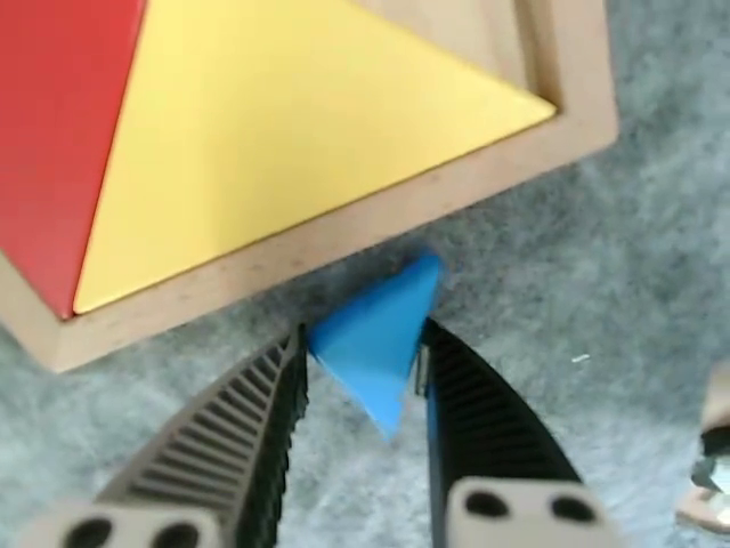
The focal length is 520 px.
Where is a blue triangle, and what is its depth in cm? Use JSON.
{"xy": [374, 325], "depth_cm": 11.2}
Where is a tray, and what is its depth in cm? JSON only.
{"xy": [343, 246], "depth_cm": 10.7}
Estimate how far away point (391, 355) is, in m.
0.12
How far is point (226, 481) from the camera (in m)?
0.08
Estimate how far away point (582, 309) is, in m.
0.13
